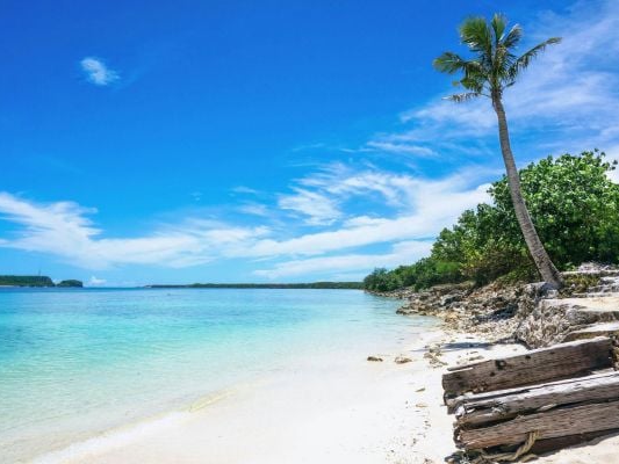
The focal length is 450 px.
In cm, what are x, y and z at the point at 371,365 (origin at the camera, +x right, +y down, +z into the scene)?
(189, 412, 1389)

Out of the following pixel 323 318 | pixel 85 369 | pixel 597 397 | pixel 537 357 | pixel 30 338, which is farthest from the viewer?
pixel 323 318

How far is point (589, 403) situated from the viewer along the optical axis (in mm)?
4824

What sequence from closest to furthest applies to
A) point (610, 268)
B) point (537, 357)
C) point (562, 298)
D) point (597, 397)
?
point (597, 397)
point (537, 357)
point (562, 298)
point (610, 268)

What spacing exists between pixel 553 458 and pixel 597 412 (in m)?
0.71

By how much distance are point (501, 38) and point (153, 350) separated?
60.6 feet

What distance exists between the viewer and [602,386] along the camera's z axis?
4.83 meters

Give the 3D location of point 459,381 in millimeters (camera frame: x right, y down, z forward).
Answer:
(1996, 1991, 6040)

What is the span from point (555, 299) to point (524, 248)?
1192 centimetres

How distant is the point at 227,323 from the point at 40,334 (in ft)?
41.0

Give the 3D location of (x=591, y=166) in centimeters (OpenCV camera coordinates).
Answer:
(1415, -328, 2277)

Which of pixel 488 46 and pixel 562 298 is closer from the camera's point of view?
pixel 562 298

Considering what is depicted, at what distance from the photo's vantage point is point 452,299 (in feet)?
133

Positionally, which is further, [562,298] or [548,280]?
[548,280]

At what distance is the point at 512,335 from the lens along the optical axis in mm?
14973

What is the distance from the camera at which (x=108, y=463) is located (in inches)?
278

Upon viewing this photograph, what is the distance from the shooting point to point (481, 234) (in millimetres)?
24483

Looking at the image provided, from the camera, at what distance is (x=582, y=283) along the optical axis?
45.7 feet

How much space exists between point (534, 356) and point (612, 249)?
2006 cm

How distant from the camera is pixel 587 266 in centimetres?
2022

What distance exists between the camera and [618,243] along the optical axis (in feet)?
71.9

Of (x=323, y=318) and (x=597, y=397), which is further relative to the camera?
(x=323, y=318)

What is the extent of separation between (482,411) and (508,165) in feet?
44.5
